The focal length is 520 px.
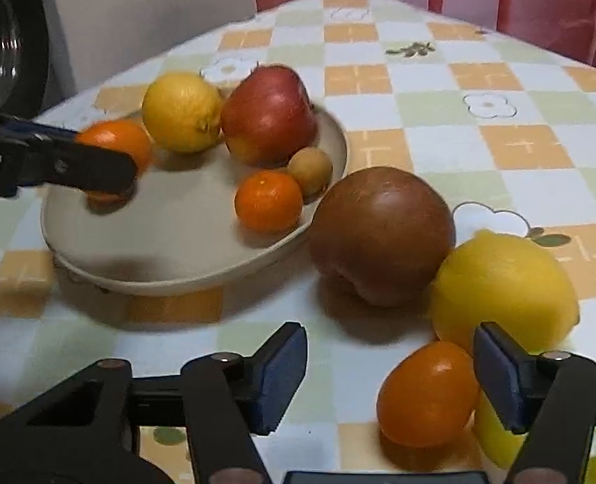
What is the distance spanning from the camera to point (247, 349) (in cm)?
23.6

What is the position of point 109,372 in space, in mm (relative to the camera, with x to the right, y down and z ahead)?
(-35, 24, 89)

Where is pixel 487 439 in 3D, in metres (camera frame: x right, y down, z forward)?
(0.064, 0.071, 0.163)

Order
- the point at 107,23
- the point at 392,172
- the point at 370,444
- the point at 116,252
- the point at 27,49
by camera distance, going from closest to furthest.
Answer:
the point at 370,444 < the point at 392,172 < the point at 116,252 < the point at 27,49 < the point at 107,23

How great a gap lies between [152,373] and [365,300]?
0.353ft

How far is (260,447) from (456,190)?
0.187 meters

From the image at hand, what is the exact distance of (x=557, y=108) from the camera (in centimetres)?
35.2

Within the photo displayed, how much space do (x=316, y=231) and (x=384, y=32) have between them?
0.337 metres

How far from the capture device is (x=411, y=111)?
367mm

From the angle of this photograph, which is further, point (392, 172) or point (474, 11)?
point (474, 11)

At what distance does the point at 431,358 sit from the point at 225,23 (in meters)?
1.149

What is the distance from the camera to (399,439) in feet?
0.571

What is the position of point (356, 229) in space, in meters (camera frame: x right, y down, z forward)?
(0.024, -0.005, 0.213)

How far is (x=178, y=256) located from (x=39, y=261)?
0.328 feet

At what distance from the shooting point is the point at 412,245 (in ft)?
0.677

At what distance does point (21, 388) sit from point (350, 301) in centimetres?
17.6

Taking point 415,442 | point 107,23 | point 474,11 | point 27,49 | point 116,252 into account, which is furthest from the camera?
point 107,23

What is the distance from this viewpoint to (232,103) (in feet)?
0.985

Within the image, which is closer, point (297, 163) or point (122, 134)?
point (122, 134)

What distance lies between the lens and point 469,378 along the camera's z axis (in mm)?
173

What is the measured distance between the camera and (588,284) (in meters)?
0.232

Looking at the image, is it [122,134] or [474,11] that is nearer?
[122,134]

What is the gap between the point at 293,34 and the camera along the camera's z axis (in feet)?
1.647
